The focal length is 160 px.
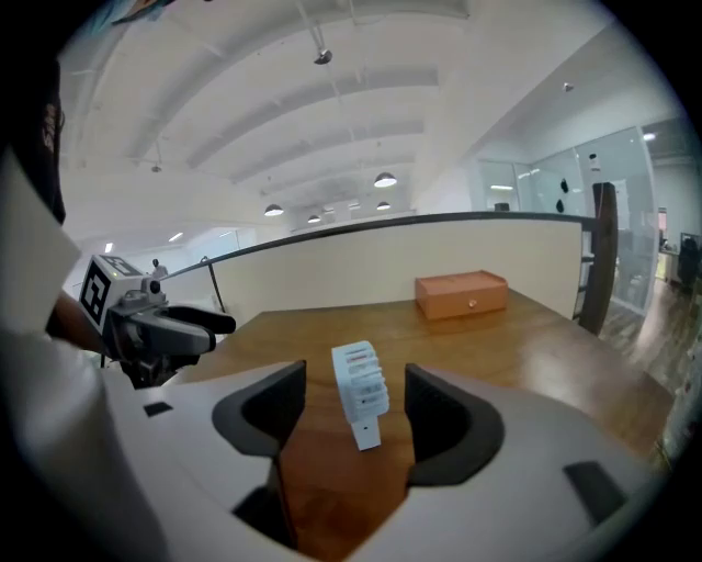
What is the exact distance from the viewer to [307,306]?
0.63 metres

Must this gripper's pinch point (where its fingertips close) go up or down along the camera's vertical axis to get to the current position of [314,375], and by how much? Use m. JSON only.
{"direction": "down", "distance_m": 0.122}

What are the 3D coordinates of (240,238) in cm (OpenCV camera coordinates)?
(-373.0, -145.0, 479.3)

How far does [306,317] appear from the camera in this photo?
0.55 m

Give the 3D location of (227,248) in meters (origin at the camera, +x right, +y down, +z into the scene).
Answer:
(-4.112, -1.107, 4.615)

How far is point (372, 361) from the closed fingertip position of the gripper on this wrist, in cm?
3.4

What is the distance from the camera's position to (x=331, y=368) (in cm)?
29.7

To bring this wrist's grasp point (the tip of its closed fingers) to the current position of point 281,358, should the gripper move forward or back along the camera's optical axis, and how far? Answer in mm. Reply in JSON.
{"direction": "forward", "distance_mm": 235}

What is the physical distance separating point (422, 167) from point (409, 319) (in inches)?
185.45

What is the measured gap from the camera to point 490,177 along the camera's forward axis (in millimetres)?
2430

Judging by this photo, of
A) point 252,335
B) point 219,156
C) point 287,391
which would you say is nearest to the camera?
point 287,391

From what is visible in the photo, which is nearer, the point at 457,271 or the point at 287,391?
the point at 287,391

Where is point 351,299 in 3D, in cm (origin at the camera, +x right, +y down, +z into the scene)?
(-0.6, 6.0, 59.1)

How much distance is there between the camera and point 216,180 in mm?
3268

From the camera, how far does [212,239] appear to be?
14.088 feet

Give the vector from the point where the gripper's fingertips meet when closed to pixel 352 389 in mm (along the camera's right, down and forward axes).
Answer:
(7, 28, 7)

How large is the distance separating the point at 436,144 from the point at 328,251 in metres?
3.94

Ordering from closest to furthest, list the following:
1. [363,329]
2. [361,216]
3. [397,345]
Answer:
[397,345] < [363,329] < [361,216]

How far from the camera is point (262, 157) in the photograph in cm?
317.0

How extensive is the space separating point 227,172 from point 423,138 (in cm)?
498.9

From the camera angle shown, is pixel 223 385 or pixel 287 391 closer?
pixel 223 385

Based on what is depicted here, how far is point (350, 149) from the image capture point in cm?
348.1

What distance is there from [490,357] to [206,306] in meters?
0.99

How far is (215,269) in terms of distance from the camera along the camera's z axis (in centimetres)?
67.0

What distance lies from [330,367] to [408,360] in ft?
0.49

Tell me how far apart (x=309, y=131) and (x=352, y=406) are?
4.35 metres

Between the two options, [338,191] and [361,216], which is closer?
[338,191]
